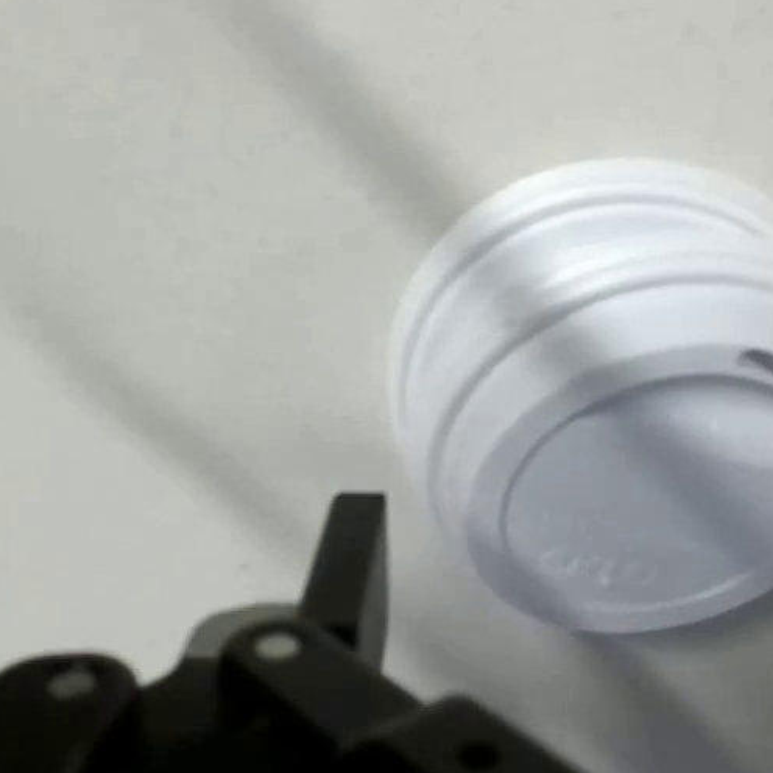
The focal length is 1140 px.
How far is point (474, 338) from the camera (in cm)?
19.9
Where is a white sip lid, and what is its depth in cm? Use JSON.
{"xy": [636, 388], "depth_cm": 19.2}
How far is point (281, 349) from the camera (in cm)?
21.8
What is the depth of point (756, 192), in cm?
20.1
